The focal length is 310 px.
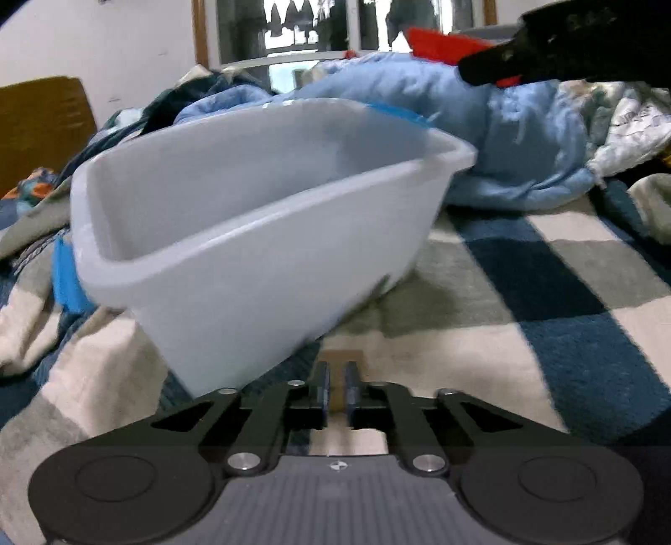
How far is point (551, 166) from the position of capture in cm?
37.9

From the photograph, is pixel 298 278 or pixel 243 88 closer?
pixel 298 278

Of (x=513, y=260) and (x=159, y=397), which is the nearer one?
(x=159, y=397)

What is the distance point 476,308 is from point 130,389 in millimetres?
290

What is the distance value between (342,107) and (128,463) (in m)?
0.332

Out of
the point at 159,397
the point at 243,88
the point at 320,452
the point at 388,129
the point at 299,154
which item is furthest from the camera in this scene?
the point at 243,88

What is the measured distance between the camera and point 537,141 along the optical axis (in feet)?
1.178

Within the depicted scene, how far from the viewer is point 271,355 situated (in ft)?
0.670

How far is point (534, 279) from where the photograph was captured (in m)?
0.281

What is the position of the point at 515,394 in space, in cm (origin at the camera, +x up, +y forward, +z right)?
(-6.5, 18.0, 12.1)

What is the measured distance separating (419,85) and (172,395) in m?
0.403

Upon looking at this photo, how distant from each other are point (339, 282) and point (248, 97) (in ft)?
1.463

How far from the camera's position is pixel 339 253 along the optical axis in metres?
0.180

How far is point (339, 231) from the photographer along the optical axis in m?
0.165

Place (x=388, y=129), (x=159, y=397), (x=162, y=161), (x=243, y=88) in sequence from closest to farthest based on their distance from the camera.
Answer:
(x=159, y=397) < (x=162, y=161) < (x=388, y=129) < (x=243, y=88)

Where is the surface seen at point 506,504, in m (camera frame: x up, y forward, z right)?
(-0.038, 0.042, 0.031)

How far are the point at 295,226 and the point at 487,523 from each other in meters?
0.126

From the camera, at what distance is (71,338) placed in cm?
23.6

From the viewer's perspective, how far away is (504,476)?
50 millimetres

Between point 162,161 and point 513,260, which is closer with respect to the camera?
point 162,161

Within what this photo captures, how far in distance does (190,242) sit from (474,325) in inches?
8.54

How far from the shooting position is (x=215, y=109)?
1.467ft

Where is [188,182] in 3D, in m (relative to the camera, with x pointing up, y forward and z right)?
(0.101, 0.240, -0.129)
